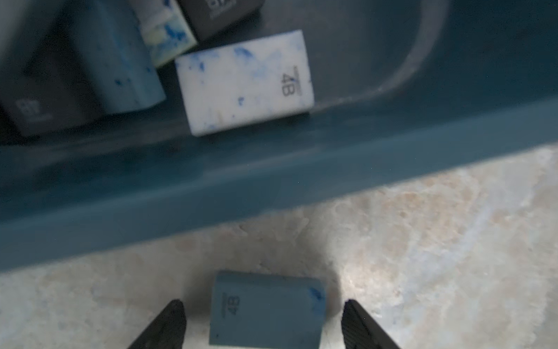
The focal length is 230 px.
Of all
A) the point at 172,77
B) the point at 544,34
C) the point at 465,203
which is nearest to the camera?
the point at 544,34

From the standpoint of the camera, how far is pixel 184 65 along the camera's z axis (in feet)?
0.250

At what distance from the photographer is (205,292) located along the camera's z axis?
0.097m

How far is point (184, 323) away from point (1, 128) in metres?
0.089

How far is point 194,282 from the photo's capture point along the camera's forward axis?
96 mm

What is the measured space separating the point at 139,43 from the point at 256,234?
0.074m

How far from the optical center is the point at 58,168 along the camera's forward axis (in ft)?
0.267

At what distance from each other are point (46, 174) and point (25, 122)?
20 millimetres

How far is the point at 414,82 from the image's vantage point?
0.292ft

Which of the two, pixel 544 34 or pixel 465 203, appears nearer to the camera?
pixel 544 34

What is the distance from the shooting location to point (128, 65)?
66 mm

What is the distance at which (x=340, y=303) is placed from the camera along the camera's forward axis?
0.104 metres

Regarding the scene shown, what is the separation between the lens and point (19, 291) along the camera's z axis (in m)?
0.089

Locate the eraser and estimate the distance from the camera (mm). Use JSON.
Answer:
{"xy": [267, 311], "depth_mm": 90}

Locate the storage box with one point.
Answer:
(262, 186)

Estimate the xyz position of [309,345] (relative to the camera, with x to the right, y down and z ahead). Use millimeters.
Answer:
(12, 62, 92)

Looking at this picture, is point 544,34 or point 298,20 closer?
point 544,34

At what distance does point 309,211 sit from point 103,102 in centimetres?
8.2

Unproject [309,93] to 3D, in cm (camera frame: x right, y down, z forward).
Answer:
(1.0, -2.6, 8.2)
